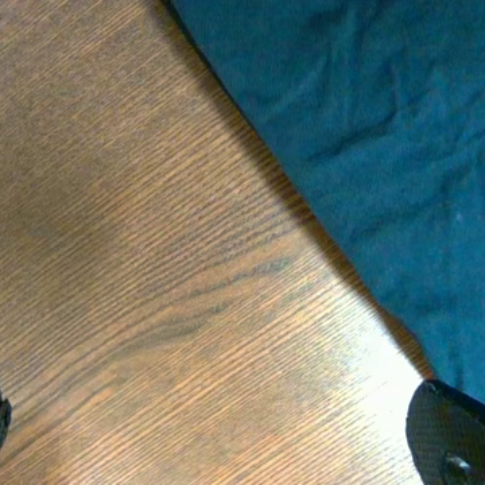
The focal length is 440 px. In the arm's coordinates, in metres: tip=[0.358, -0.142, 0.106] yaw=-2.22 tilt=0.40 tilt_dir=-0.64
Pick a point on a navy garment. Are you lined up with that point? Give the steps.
Navy garment: pixel (442, 112)
Where the gripper would land: (208, 305)
Gap right in the image ~ 0.101 m
Gap up in the image ~ 0.088 m
Image right, in the arm's axes = (cos(yaw), sin(yaw)) = (cos(-2.22), sin(-2.22)) = (-0.605, -0.797)
Image up, in the arm's axes = (-sin(yaw), cos(yaw)) = (0.797, -0.605)
Move = gap right * image right + gap up * image up = 0.101 * (-0.605, -0.797) + 0.088 * (0.797, -0.605) = (0.009, -0.134) m
New position = tip + move = (0.358, -0.142) + (0.009, -0.134) = (0.367, -0.276) m
Length of the move = sqrt(0.009**2 + (-0.134)**2) = 0.134 m
Lined up (within 0.02 m)? 0.134 >= 0.02, so no
